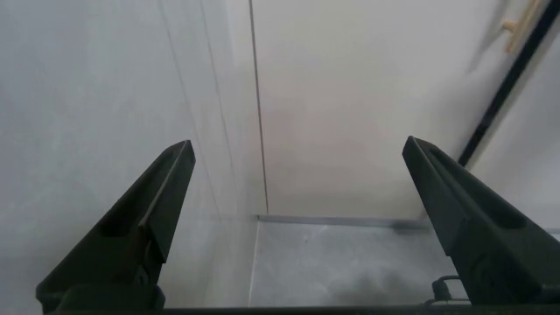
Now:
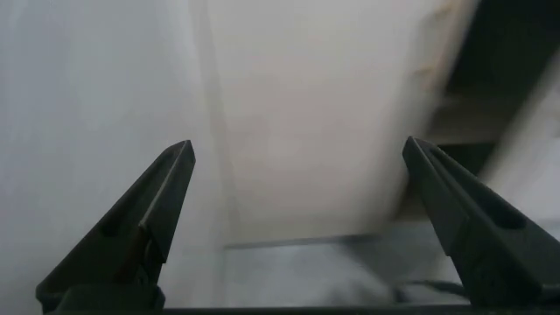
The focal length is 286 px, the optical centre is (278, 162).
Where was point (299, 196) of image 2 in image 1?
[337, 172]
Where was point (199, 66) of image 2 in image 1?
[241, 15]
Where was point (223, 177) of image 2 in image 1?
[257, 144]
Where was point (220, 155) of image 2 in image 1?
[256, 120]
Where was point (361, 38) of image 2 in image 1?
out of view
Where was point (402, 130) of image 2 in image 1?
[463, 104]
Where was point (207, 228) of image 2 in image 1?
[238, 195]
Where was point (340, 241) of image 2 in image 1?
[380, 224]
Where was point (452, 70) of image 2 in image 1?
[542, 29]
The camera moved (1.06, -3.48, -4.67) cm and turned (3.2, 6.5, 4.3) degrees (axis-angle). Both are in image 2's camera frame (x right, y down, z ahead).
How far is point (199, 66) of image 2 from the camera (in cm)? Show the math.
Same point in image 1: (241, 15)
Lens distortion: small
With the camera's turn undone = (241, 15) rotated by (-3.2, -6.5, -4.3) degrees = (198, 36)
Disparity in y = 36 - 66 = -30 px
Pixels from centre = 36 - 162 = -126 px
Depth = (focal length × move down - pixels from centre × move ahead) / disparity = (286 × (-3.48) - (-126) × (-4.67)) / (-30) = (-995.28 - 588.42) / (-30) = -1583.7 / (-30) = 52.8 cm
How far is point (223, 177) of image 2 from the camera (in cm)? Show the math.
Same point in image 1: (257, 144)
Lens distortion: small
With the camera's turn undone = (257, 144) rotated by (-3.2, -6.5, -4.3) degrees = (223, 163)
Disparity in y = 163 - 177 = -14 px
Pixels from centre = 163 - 162 = 1 px
Depth = (focal length × move down - pixels from centre × move ahead) / disparity = (286 × (-3.48) - 1 × (-4.67)) / (-14) = (-995.28 - (-4.67)) / (-14) = -990.61 / (-14) = 70.8 cm
